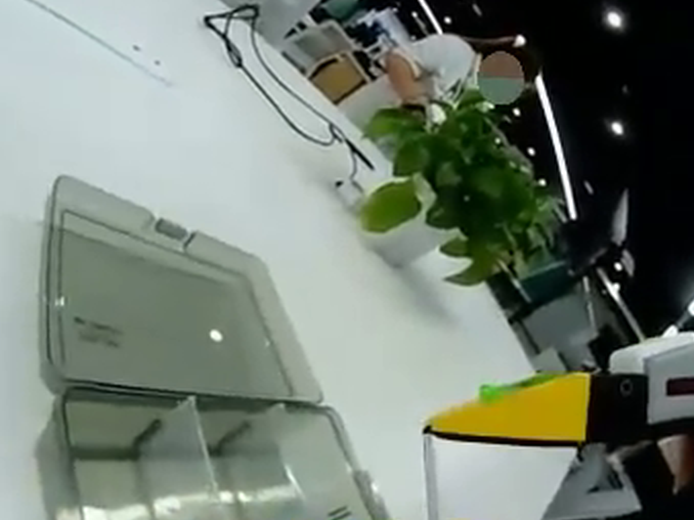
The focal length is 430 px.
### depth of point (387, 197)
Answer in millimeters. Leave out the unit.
620

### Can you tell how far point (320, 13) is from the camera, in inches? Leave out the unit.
127.4

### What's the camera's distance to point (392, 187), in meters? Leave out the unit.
0.620

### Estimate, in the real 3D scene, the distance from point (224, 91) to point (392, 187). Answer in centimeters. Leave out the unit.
27.8

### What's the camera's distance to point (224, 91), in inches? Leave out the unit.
21.5

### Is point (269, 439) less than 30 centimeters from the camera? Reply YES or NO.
YES

